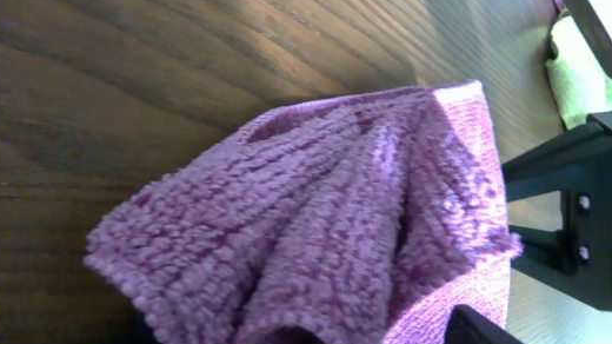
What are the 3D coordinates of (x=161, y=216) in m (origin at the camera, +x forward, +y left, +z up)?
(0.075, 0.028, -0.009)

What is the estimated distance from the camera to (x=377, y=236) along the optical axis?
0.081 metres

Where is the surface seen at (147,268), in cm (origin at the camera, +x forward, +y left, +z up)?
(6.6, 2.7, -1.7)

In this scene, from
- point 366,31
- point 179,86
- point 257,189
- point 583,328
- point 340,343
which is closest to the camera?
point 340,343

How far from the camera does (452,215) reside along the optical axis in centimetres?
8.3

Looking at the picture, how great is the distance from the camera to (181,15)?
0.365 ft

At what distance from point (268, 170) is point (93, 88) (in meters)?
0.046

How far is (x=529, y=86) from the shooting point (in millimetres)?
366

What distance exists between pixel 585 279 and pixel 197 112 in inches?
6.23

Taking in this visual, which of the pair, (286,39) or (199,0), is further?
(286,39)

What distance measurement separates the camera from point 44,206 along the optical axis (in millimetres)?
84

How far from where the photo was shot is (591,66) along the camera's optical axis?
38.4 cm

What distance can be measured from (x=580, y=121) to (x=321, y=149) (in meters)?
0.428

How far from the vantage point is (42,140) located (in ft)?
0.278

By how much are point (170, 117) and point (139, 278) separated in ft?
0.178

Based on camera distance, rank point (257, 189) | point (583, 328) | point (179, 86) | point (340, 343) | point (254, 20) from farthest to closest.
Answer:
point (583, 328) → point (254, 20) → point (179, 86) → point (257, 189) → point (340, 343)

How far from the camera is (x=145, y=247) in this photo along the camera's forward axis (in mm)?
69

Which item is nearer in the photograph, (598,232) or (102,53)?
(102,53)

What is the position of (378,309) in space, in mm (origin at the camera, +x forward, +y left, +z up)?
(71, -14, -26)

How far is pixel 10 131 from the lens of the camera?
8.1cm

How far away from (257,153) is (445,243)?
4.9cm

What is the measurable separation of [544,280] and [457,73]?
0.140 meters

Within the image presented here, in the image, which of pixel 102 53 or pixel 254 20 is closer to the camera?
pixel 102 53
